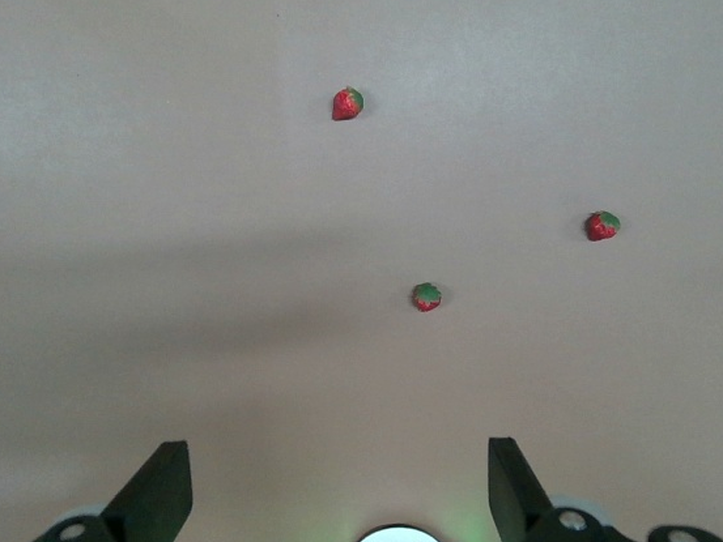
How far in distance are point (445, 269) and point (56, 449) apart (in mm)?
582

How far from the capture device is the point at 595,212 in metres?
0.596

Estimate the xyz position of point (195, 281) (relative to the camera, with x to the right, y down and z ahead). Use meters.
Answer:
(-0.206, 0.013, 0.633)

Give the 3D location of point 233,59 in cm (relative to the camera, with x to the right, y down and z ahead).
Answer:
(-14.3, -23.8, 56.4)

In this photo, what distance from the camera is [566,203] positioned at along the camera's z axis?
1.950 ft

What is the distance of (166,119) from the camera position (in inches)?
22.97

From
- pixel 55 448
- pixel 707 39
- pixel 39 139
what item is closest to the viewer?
pixel 707 39

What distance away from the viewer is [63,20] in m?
0.558

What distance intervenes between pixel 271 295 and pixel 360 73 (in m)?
0.285

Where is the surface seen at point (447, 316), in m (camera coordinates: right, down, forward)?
(0.109, 0.057, 0.635)

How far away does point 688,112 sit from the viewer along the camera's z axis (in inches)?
22.11

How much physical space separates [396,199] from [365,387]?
0.815 ft

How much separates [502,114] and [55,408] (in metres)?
0.687

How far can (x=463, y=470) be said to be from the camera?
2.273 ft

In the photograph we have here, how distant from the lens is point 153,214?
0.613 m

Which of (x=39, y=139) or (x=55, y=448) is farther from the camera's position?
(x=55, y=448)

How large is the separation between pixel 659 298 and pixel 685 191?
0.440 ft

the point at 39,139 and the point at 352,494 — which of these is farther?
the point at 352,494

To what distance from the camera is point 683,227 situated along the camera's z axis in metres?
0.597

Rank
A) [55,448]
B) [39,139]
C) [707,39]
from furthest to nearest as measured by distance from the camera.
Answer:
[55,448] > [39,139] > [707,39]

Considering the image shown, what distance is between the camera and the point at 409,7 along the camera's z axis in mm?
544

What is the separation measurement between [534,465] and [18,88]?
796mm
